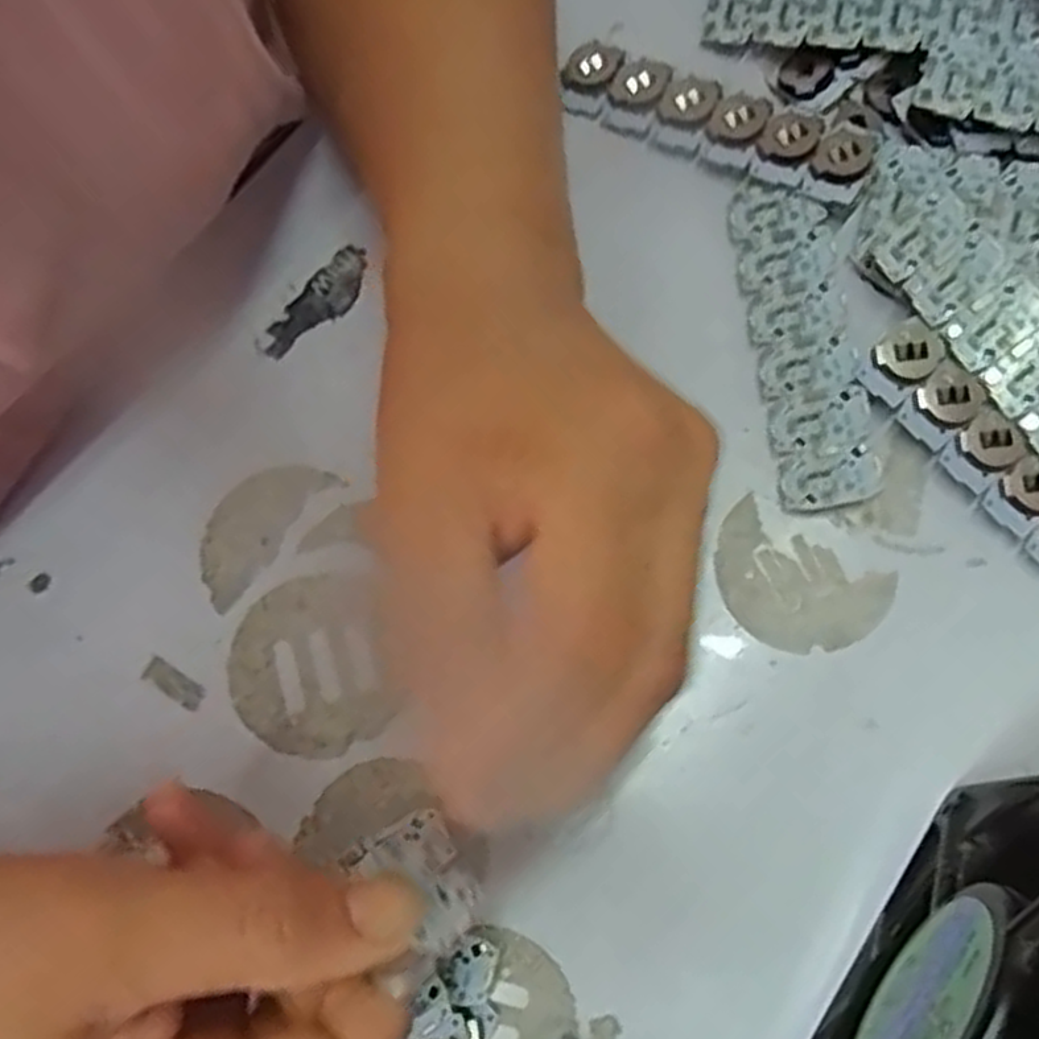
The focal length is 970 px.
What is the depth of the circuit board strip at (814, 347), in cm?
30.3
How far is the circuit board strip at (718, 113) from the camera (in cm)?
31.4
